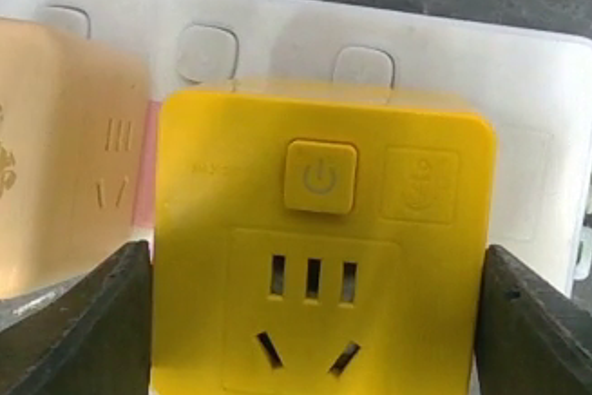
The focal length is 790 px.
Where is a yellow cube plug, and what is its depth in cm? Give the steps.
Location: (326, 180)
Edge pixels: (155, 237), (479, 269)
Apparent span = sqrt((479 - 155)^2 + (269 - 237)^2) = 326 px
Real span ≈ 5.7 cm
Depth = focal length * real span / apparent span = 790 * 5.7 / 326 = 13.8 cm
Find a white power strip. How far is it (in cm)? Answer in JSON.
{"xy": [209, 33], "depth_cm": 20.7}
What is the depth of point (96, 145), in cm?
17.7
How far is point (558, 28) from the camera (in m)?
0.23
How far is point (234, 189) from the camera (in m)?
0.14
